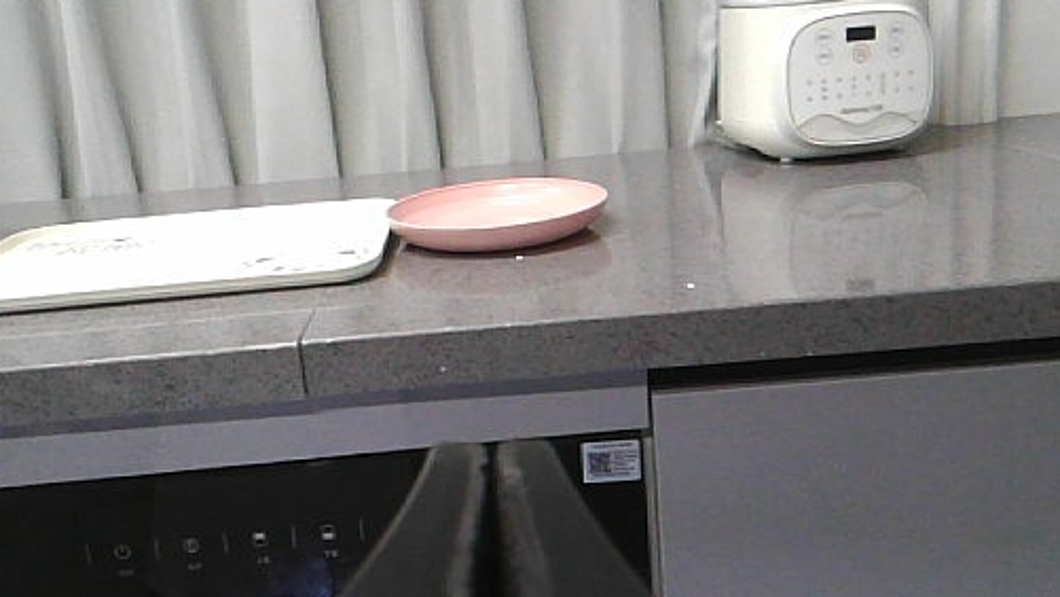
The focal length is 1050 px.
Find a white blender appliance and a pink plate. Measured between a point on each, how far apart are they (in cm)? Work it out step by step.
White blender appliance: pixel (824, 34), depth: about 101.5 cm
Pink plate: pixel (447, 206), depth: about 97.0 cm
Gap across the image: about 39.8 cm
Depth gap = 101.5 - 97.0 = 4.5 cm
Straight-line distance = sqrt(gap across the image^2 + depth gap^2) = sqrt(39.8^2 + 4.5^2) = 40.1 cm
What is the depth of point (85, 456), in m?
0.707
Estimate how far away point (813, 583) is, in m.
0.735
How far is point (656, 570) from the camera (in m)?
0.743
